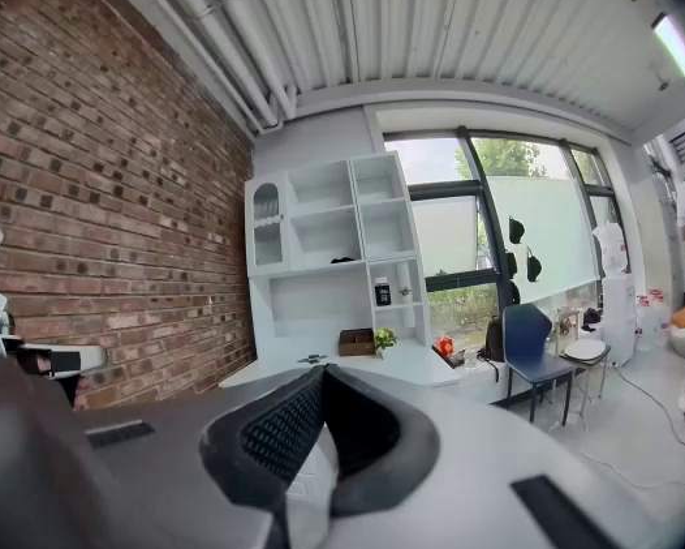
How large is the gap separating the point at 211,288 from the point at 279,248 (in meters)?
0.43

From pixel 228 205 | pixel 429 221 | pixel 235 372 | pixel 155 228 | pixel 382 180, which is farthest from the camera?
pixel 429 221

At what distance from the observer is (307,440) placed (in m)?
0.09

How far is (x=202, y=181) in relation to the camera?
86.3 cm

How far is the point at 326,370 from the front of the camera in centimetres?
10.2

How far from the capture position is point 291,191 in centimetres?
116.5

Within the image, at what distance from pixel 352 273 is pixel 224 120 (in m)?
1.43

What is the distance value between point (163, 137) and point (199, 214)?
0.42 metres

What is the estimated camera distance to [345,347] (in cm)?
103.2

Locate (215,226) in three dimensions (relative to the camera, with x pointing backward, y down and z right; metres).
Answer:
(-0.978, -0.275, -0.726)

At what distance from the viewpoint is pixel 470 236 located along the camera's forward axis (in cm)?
162.0

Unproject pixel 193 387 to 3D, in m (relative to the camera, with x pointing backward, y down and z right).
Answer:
(-0.681, 0.523, -0.664)

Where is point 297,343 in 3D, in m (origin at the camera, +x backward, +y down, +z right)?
(-1.259, 0.465, -0.297)

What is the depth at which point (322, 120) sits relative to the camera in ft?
4.69

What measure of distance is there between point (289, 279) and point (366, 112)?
154.6 cm

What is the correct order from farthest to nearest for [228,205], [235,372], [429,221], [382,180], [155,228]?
[429,221], [382,180], [228,205], [235,372], [155,228]

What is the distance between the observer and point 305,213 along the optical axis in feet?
3.52

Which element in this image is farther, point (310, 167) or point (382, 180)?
point (382, 180)

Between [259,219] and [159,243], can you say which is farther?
[259,219]

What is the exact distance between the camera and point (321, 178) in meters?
1.19

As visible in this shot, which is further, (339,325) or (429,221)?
(429,221)

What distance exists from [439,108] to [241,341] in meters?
2.43

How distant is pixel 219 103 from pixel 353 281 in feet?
5.20
